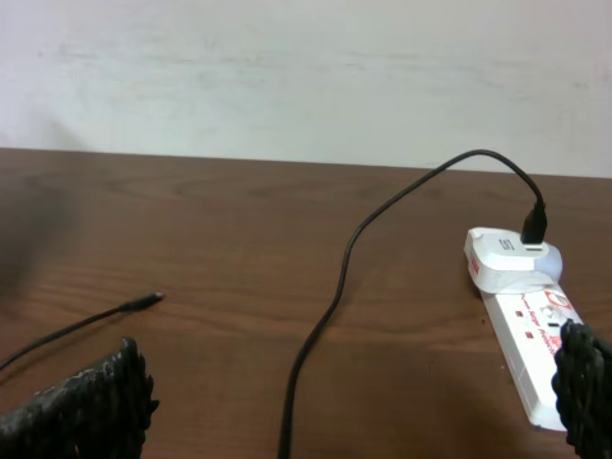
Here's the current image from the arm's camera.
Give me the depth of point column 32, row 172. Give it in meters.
0.604
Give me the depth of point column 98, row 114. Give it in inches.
24.8
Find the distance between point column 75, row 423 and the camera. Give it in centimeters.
7.5
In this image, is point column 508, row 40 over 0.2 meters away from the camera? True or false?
true
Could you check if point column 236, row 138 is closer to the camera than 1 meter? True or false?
true
